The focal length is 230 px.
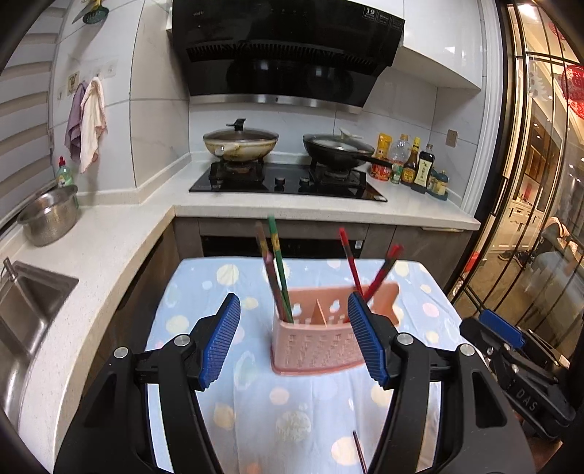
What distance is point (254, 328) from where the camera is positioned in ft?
1.243

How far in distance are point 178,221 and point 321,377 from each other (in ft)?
2.084

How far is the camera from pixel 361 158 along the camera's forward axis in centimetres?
79.1

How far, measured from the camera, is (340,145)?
0.838 meters

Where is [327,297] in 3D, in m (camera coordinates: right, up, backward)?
(0.048, -0.084, -0.302)

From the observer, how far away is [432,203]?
924 mm

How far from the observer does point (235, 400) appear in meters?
0.259

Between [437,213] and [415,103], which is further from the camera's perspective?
[415,103]

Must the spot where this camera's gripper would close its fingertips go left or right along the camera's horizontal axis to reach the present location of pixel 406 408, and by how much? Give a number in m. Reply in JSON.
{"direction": "right", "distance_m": 0.033}

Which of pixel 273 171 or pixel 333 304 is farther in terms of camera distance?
pixel 273 171

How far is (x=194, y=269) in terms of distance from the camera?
483 millimetres

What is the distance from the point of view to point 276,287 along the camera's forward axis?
0.876 ft

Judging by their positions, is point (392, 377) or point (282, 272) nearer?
point (392, 377)

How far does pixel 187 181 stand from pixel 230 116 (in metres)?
0.465

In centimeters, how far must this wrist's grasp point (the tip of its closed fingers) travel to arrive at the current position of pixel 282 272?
13.3

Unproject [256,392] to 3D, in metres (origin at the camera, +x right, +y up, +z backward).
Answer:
(-0.055, -0.235, -0.275)

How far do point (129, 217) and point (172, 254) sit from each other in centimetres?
20.1

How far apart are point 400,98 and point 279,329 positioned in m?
1.371

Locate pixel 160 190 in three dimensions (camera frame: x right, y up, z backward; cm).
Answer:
(-49.9, 17.3, -73.3)

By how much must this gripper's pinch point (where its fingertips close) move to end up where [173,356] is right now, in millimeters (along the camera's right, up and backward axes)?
(-43, -9, 65)

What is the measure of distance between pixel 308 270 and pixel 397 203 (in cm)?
56.5

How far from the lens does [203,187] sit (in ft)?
2.500

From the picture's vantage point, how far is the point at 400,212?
76.4 cm

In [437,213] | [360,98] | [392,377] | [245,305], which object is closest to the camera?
[392,377]

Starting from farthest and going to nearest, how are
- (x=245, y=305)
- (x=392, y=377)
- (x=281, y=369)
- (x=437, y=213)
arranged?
(x=437, y=213), (x=245, y=305), (x=281, y=369), (x=392, y=377)

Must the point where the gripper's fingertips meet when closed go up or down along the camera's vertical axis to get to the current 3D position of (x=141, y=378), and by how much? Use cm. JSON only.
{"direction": "down", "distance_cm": 2.1}

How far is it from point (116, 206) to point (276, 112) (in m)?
0.879
